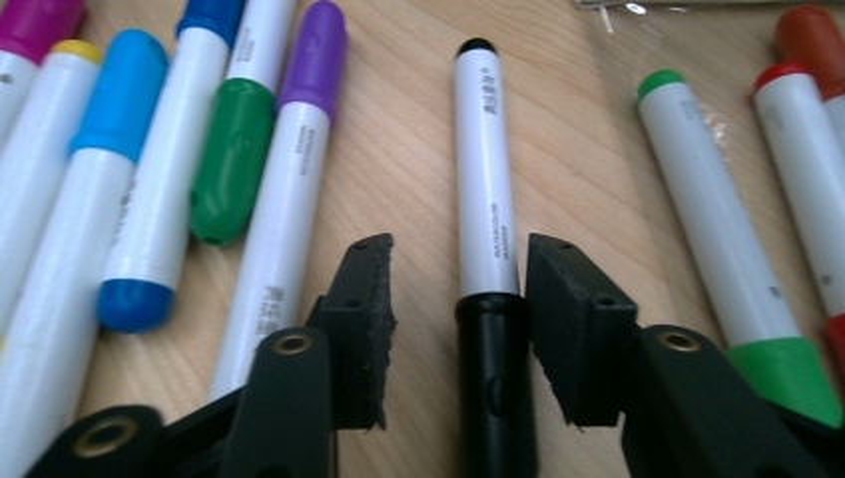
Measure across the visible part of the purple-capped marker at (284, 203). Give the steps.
Physical size ~ 1.5 cm
Edges: (258, 197), (316, 211)
Apparent size = sqrt((316 - 258)**2 + (211 - 197)**2) = 60 px
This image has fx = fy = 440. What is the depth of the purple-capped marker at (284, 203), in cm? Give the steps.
Depth = focal length * physical size / apparent size = 440 * 1.5 / 60 = 11.0 cm
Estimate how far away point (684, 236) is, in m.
0.13
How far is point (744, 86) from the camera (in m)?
0.16
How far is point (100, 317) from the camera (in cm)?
9.5
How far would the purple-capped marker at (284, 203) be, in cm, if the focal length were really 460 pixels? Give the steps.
Depth = focal length * physical size / apparent size = 460 * 1.5 / 60 = 11.5 cm
